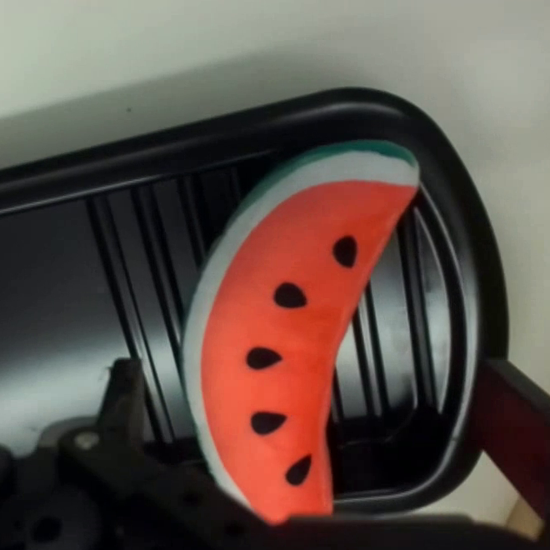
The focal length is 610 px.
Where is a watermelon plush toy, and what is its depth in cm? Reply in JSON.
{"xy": [312, 226], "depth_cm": 16.7}
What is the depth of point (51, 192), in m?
0.201
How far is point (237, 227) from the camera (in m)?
0.179
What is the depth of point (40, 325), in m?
0.247
